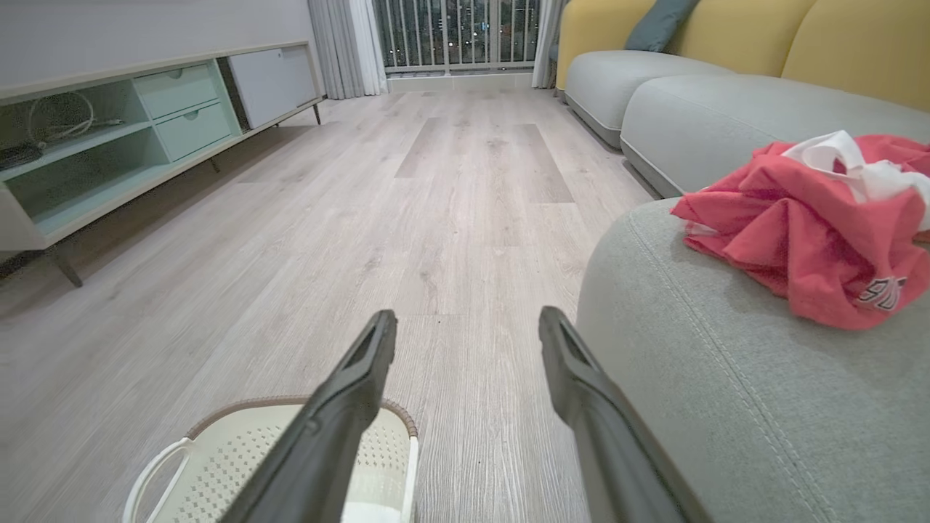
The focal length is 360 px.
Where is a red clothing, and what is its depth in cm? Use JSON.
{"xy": [822, 245], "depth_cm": 25.6}
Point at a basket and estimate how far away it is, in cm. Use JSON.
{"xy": [224, 447], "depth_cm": 48.0}
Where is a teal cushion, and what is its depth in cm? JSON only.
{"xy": [654, 31], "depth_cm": 225.2}
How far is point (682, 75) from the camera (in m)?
1.398
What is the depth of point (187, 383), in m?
0.721
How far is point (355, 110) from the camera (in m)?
3.091
